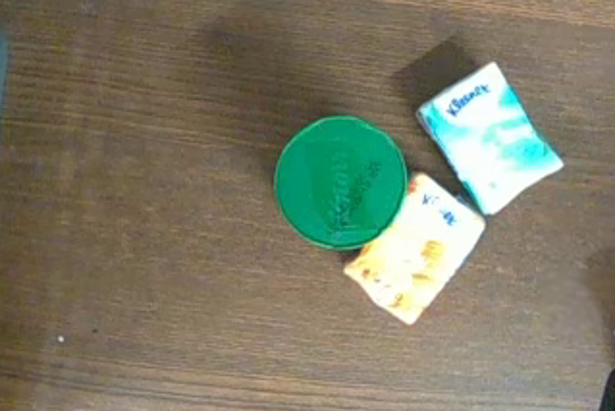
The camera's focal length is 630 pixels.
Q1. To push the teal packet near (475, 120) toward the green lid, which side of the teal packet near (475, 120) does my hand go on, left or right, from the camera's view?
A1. Right.

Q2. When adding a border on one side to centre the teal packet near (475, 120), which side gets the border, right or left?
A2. Right.

